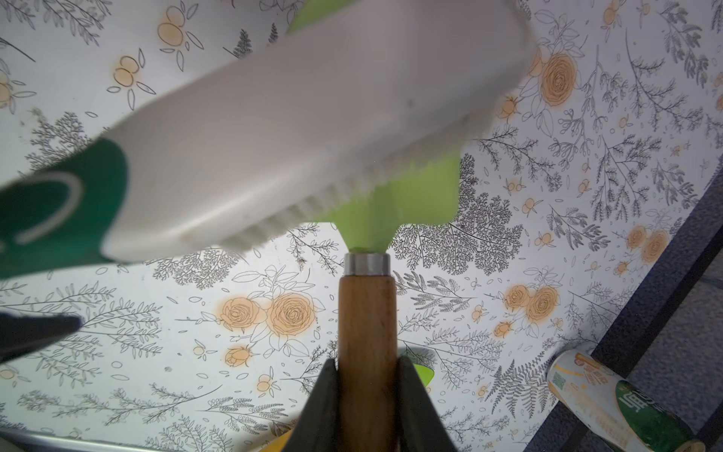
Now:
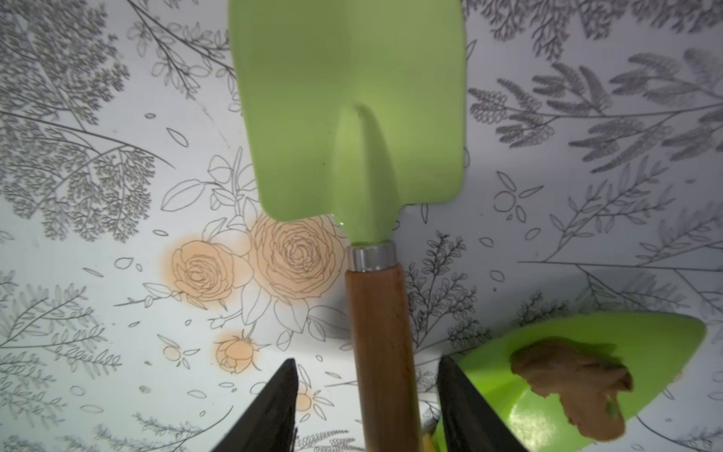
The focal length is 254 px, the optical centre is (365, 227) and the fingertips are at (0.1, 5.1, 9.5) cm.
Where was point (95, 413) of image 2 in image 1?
[121, 380]
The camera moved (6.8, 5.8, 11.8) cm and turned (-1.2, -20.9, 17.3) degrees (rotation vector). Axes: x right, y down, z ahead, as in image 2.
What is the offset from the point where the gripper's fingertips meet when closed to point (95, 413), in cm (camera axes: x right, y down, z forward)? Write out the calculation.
Match in image 1: (121, 380)
Lens distortion: small
With the camera's turn undone = (121, 380) rotated by (1.2, 20.9, -17.3) degrees = (298, 384)
Parallax in x = 298 - 95 = 203 px
Pixels from centre = 298 - 365 = -67 px
Depth = (focal length × move right - pixels from centre × move ahead) / parallax = (254 × 6.8 - (-67) × 11.8) / 203 = (1727.2 - (-790.6)) / 203 = 2517.8 / 203 = 12.4 cm
Right of the camera ≈ -13.2 cm
Down from the camera ≈ 8.5 cm
Offset = (right, down, depth) - fingertips = (-13.2, 8.5, 12.4) - (0.1, 5.1, 9.5) = (-13.3, 3.4, 2.9) cm
If I closed now, would that point be between the fingertips? no
